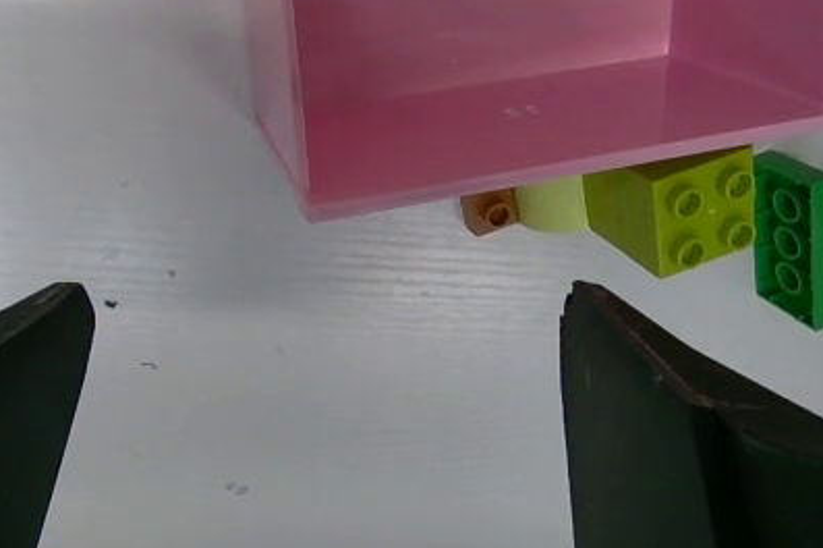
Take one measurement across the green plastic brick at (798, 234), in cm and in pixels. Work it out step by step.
Physical size ≈ 6.2 cm
Edges: (798, 160), (798, 318)
Size in the image = 318 − 160 = 158 px
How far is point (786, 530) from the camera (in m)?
0.065
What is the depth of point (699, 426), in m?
0.083
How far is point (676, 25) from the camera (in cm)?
27.1
